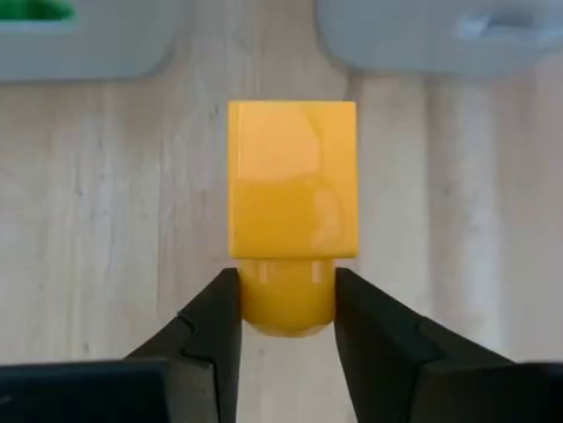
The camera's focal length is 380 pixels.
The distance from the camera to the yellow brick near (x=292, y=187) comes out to 89 millimeters.
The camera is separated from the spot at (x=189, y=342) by 64 millimeters.
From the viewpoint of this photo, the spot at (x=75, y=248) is 152 millimeters away.
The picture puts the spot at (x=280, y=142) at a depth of 89 millimeters.
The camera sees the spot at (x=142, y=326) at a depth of 158 millimeters.
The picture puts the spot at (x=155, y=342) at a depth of 64 millimeters.
